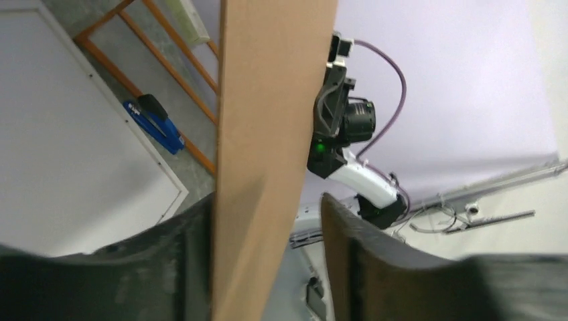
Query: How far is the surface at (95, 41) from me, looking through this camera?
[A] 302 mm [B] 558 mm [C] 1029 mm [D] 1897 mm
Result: [B]
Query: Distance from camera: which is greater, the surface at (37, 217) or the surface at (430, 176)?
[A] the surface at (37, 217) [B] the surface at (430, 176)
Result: [B]
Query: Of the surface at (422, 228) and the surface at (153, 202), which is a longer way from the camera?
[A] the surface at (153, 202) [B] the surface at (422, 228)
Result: [B]
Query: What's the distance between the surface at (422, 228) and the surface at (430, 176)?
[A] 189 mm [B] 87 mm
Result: [A]
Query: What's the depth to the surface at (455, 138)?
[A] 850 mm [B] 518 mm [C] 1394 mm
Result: [A]
